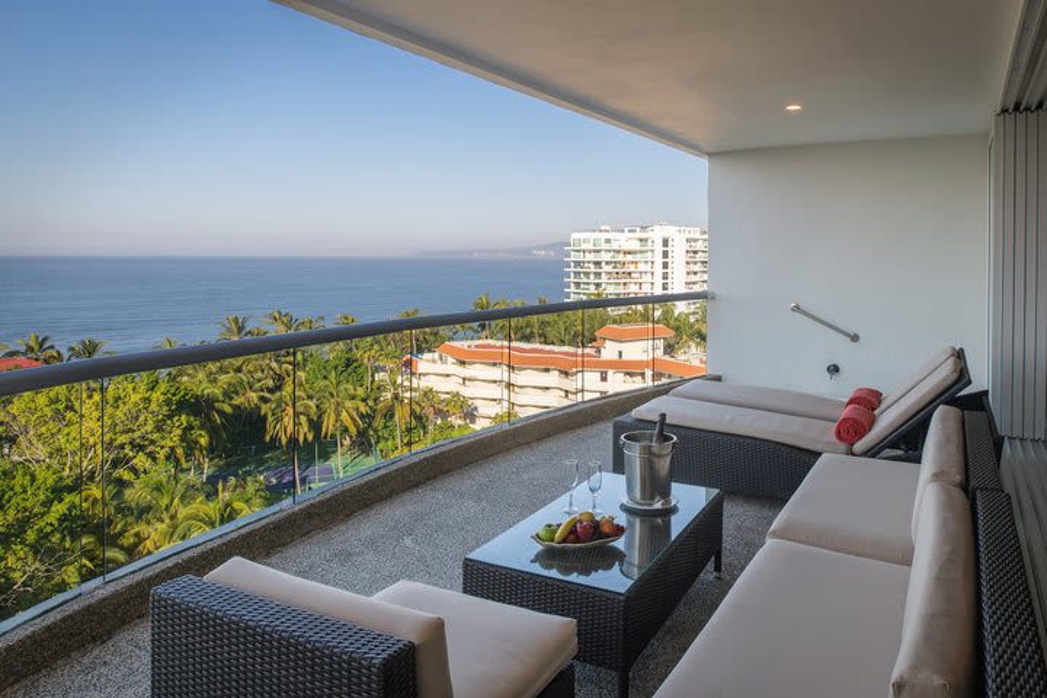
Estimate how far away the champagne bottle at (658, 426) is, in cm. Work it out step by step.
Edge pixels: (664, 412), (656, 444)
Physical size ≈ 12.8 cm
Size in the image = √((664 - 656)² + (444 - 412)²) = 33 px
Focal length ≈ 800 px
Depth = focal length × physical size / size in the image = 800 × 12.8 / 33 = 310.3 cm
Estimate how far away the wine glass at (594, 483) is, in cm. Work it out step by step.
Edge pixels: (597, 461), (591, 511)
Physical size ≈ 19.3 cm
Size in the image = √((597 - 591)² + (511 - 461)²) = 50 px
Depth = focal length × physical size / size in the image = 800 × 19.3 / 50 = 308.8 cm
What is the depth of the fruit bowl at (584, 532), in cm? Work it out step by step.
Edge pixels: (533, 539), (619, 522)
Physical size ≈ 29.8 cm
Size in the image = √((619 - 533)² + (539 - 522)²) = 88 px
Depth = focal length × physical size / size in the image = 800 × 29.8 / 88 = 270.9 cm
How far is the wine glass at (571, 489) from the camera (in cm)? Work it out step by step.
Edge pixels: (571, 459), (573, 513)
Physical size ≈ 21.2 cm
Size in the image = √((573 - 571)² + (513 - 459)²) = 54 px
Depth = focal length × physical size / size in the image = 800 × 21.2 / 54 = 314.1 cm
